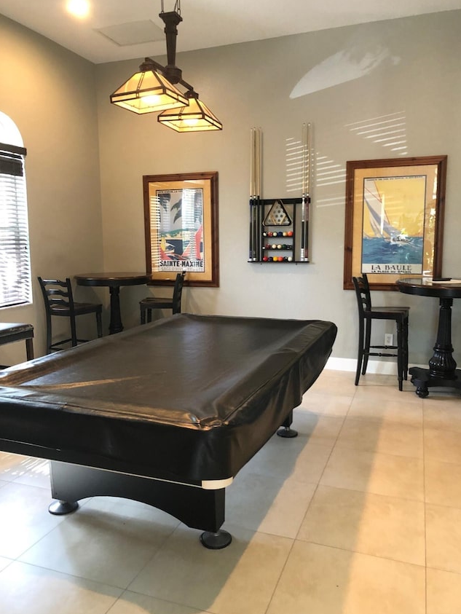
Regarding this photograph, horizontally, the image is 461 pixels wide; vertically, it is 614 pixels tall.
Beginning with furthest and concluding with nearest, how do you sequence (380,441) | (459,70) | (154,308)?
1. (154,308)
2. (459,70)
3. (380,441)

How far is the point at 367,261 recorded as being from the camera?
15.3 ft

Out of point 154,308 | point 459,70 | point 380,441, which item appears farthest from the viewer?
point 154,308

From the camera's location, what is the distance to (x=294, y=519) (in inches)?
89.7

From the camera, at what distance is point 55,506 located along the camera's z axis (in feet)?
7.70

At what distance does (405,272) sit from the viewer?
4561 millimetres

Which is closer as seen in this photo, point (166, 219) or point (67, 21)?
point (67, 21)

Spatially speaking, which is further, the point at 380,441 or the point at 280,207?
the point at 280,207

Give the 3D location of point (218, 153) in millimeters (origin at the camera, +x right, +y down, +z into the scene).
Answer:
(-120, -1585, 5017)

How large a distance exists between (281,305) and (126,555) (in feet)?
10.8

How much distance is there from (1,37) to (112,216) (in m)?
1.98

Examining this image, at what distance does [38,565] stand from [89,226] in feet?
13.1

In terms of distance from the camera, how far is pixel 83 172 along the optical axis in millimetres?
5241

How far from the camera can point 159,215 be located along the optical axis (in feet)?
17.5

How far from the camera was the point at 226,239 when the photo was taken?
5.10 meters

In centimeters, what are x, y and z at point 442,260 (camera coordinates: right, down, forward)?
(193, -42, 443)

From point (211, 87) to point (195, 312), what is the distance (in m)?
2.33

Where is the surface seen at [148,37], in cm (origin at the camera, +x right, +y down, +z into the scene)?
(-78, -257, 463)

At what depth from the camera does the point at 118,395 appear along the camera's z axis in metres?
1.81

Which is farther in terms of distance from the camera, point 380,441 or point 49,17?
point 49,17

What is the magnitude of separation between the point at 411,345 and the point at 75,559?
3610 mm

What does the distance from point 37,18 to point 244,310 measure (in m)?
3.26

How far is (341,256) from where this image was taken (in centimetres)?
474
